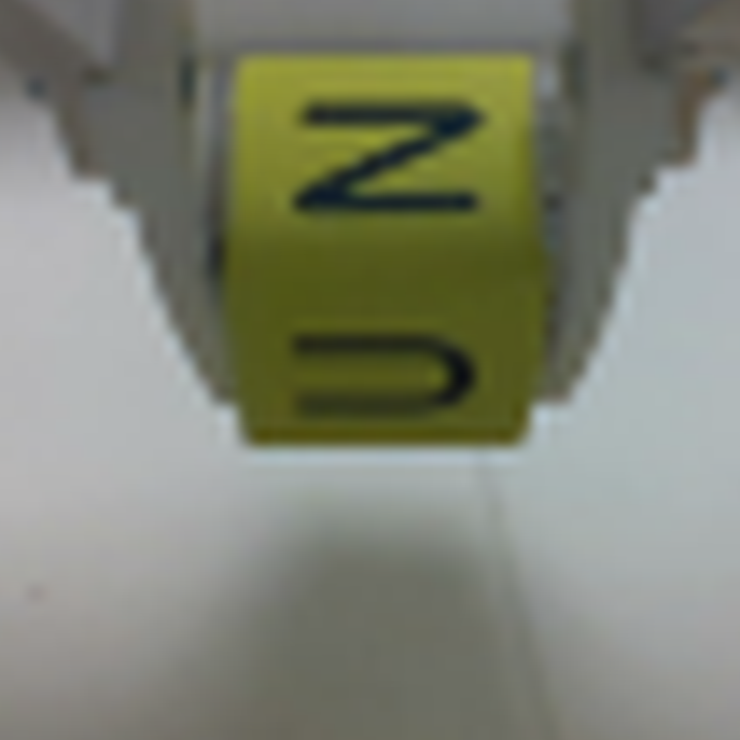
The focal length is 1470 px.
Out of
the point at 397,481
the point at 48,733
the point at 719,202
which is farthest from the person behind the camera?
the point at 719,202

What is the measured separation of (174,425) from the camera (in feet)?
0.795

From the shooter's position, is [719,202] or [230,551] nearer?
[230,551]

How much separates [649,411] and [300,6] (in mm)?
105

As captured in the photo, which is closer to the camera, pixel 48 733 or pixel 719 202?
pixel 48 733

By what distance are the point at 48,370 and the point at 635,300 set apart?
0.104 m

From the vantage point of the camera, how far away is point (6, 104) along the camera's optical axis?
281 mm

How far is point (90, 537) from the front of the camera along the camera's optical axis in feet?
0.754

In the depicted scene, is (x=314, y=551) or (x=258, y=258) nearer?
(x=258, y=258)

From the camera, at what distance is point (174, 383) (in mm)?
247

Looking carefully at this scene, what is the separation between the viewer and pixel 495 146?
0.581 ft

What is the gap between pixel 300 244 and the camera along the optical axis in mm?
175

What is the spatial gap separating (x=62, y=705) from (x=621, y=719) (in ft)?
0.266

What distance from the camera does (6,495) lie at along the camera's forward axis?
0.764 ft

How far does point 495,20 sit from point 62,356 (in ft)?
0.369

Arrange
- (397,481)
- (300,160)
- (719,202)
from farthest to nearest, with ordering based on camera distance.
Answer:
(719,202)
(397,481)
(300,160)

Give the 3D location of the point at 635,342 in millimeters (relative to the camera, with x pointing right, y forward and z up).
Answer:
(47, 259, 5)

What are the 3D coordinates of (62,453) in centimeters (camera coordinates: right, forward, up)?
(-4.9, 23.8, -1.3)

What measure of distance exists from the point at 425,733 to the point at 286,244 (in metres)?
0.081

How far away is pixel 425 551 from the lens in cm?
23.2

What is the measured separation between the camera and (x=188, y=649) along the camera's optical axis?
0.722 feet

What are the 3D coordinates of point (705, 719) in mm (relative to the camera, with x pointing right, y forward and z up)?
(50, 219, -52)

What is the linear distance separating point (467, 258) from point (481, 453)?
0.242 ft
